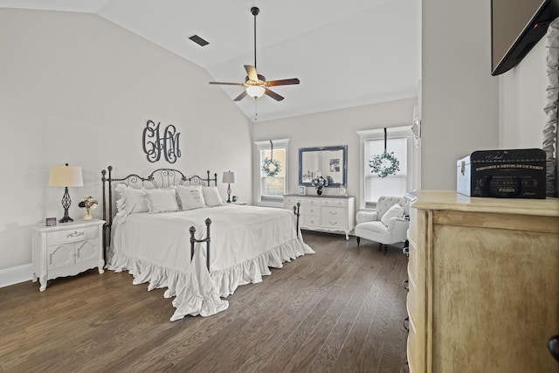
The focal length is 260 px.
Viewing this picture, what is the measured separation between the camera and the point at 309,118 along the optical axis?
6203mm

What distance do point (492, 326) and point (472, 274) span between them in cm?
17

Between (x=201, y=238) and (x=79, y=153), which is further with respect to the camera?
(x=79, y=153)

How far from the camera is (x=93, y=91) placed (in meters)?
3.92

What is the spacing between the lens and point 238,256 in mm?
3162

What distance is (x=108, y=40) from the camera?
4059 mm

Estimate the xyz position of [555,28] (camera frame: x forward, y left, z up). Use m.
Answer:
(1.03, -1.11, 0.64)

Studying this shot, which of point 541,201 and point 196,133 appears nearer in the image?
point 541,201

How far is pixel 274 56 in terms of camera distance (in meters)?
4.80

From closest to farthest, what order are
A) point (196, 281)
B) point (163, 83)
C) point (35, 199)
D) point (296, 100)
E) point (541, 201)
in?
1. point (541, 201)
2. point (196, 281)
3. point (35, 199)
4. point (163, 83)
5. point (296, 100)

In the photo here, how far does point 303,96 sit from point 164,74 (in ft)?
9.44

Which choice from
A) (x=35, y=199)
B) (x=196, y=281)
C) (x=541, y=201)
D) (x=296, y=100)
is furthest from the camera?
(x=296, y=100)

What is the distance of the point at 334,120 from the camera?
586cm

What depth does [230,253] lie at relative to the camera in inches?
120

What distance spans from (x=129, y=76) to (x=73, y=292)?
341 cm

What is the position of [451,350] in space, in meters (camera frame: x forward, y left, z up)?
(0.92, -0.62, -0.59)

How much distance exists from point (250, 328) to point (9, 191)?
342cm

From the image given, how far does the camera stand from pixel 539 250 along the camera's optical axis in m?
0.81

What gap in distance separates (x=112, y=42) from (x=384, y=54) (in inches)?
175

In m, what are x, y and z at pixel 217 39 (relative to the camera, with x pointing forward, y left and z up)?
(4.48, 1.08, 2.57)

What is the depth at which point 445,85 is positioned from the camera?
7.06ft

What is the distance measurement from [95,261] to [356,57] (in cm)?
517

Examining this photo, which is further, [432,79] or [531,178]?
[432,79]
